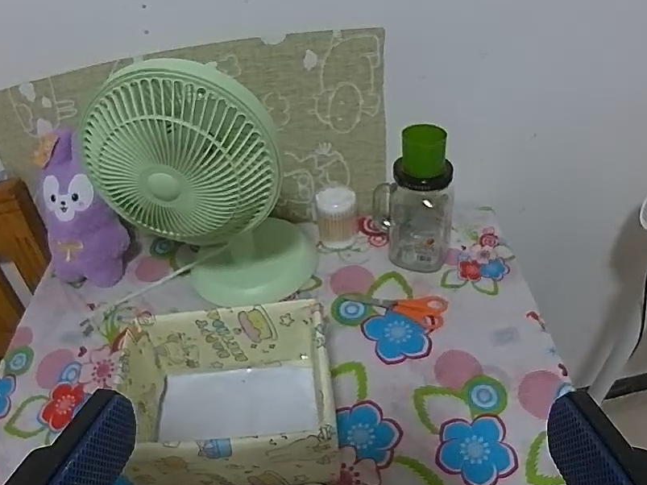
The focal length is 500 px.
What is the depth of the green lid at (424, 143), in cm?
58.9
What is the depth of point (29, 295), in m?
0.809
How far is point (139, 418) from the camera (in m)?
0.430
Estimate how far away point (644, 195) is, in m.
0.779
